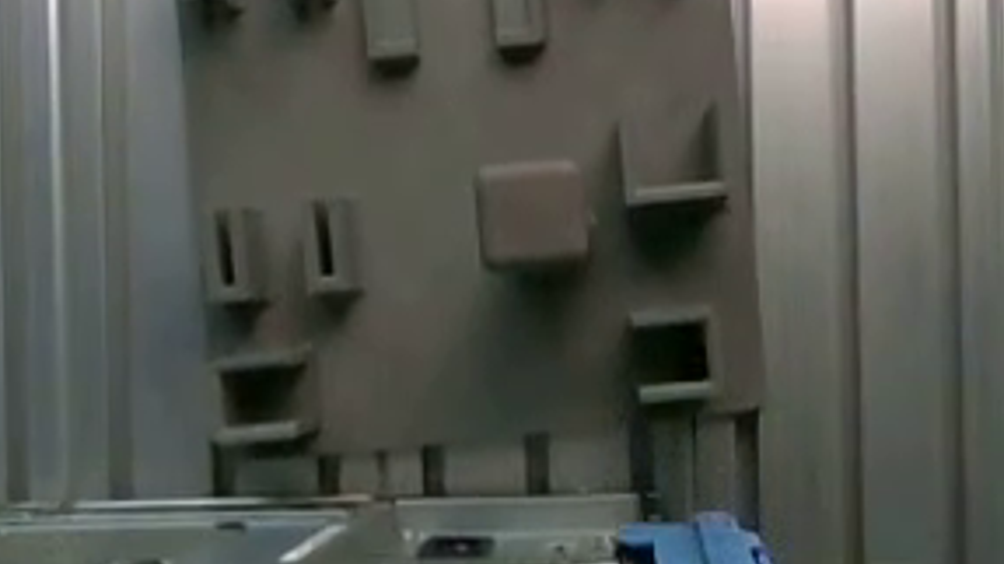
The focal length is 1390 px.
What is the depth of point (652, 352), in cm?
49.6
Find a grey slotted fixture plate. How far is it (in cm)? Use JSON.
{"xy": [463, 78], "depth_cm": 51.8}
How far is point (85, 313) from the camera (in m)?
0.52
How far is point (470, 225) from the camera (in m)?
0.52
